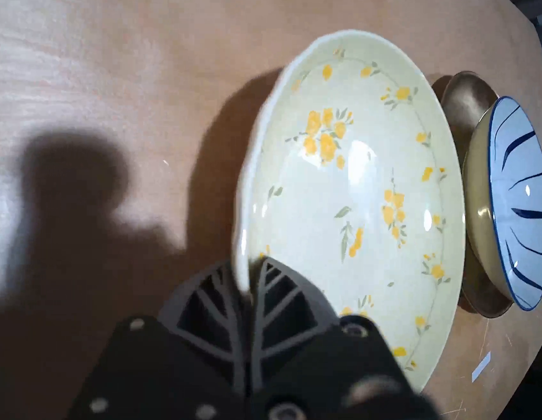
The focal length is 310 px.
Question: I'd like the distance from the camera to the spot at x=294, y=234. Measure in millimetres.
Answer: 150

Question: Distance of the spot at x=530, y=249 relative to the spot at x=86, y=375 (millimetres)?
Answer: 415

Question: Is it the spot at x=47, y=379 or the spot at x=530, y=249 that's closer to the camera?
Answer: spot at x=47, y=379

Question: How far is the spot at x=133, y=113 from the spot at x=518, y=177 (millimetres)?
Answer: 396

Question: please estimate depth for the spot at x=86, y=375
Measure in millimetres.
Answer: 108

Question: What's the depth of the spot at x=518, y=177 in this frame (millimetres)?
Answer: 327

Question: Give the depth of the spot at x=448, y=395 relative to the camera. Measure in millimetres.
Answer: 248

